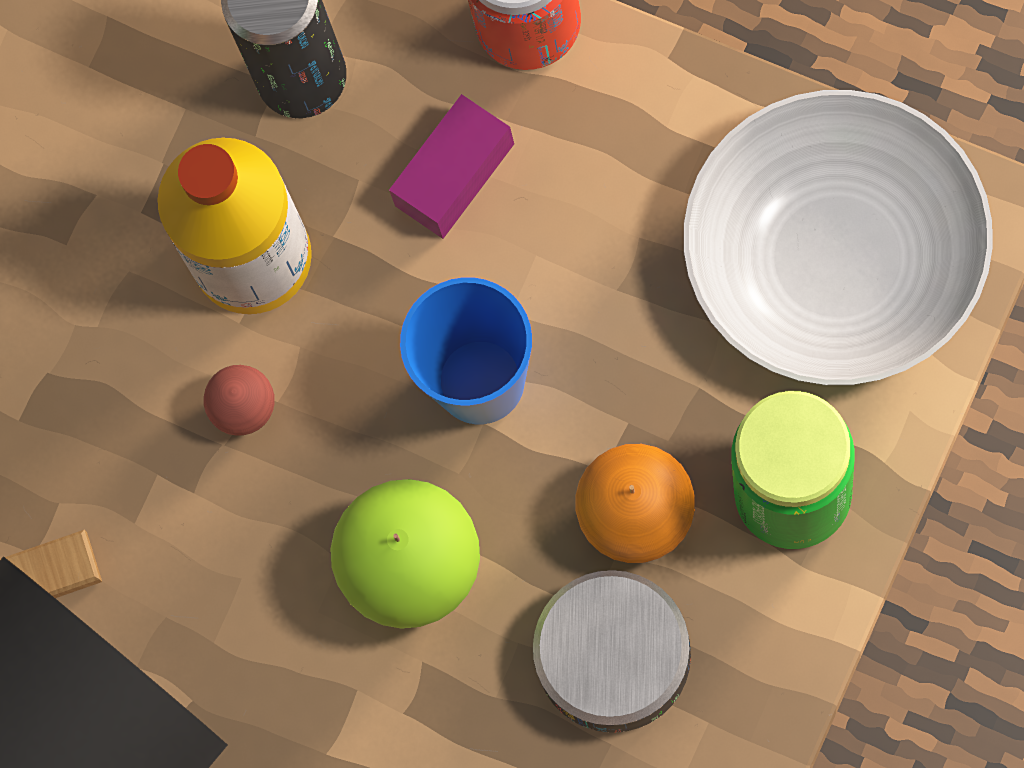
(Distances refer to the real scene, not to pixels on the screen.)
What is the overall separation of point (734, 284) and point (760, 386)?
0.059 m

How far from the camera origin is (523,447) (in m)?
1.967

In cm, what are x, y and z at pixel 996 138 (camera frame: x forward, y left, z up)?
(293.5, -40.5, 20.5)

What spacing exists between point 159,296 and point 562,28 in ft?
0.906

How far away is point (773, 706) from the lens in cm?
191.9

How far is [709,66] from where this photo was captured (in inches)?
79.26

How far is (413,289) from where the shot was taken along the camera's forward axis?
6.543 feet

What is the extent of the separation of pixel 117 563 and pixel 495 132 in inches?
12.70

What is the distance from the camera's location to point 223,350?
1.994 meters

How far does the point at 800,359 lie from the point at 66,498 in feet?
1.379

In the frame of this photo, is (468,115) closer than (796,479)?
No

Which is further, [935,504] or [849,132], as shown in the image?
[935,504]

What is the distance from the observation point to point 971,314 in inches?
77.36

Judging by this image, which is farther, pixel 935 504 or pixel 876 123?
pixel 935 504

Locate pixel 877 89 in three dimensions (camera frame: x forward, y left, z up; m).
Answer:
(2.953, -0.308, 0.248)

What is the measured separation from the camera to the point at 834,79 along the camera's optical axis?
9.707 feet

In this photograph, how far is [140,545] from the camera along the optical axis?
1970mm
